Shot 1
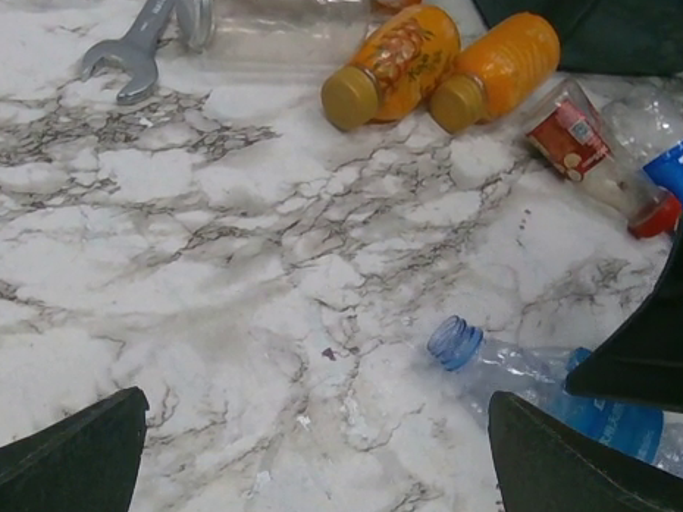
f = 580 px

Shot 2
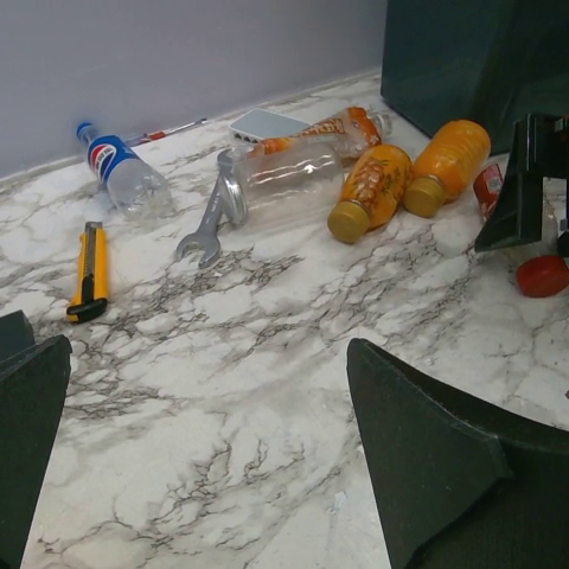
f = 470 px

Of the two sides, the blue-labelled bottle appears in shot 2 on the left.
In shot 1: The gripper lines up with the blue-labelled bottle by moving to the right.
